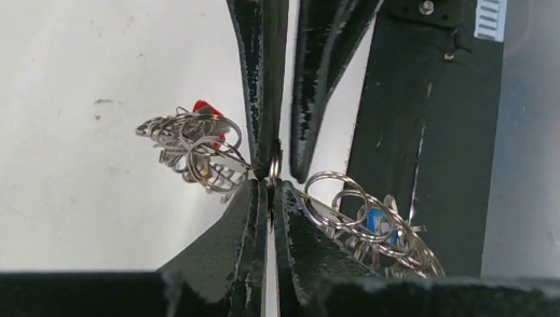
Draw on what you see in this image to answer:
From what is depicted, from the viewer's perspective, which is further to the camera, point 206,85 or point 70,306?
point 206,85

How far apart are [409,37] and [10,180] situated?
39.0 centimetres

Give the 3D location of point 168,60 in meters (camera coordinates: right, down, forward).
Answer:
(-0.105, -0.093, 0.439)

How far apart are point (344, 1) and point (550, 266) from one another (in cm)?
38.5

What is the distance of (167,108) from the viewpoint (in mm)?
428

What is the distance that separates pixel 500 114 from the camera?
17.20 inches

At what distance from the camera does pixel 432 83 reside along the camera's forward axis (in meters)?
0.438

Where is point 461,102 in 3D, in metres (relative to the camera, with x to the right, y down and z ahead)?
(0.169, -0.052, 0.435)

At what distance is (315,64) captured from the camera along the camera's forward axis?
12.2cm

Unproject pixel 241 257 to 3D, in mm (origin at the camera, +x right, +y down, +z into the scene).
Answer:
(-7, 18, 87)

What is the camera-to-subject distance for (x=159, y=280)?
3.4 centimetres

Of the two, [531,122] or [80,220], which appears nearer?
[80,220]

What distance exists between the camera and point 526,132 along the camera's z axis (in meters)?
0.433

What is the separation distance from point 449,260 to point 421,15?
9.08 inches

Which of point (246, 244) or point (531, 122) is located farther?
point (531, 122)

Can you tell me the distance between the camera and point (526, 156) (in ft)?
1.403

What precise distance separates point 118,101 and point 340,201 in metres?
0.221

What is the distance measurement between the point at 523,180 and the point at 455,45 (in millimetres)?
140

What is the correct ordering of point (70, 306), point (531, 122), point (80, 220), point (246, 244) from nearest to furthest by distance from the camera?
point (70, 306) → point (246, 244) → point (80, 220) → point (531, 122)

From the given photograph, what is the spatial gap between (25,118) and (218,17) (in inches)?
7.93

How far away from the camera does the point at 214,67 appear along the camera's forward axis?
1.433 feet

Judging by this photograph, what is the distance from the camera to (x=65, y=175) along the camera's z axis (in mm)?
413

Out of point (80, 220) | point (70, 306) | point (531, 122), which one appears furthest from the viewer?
point (531, 122)
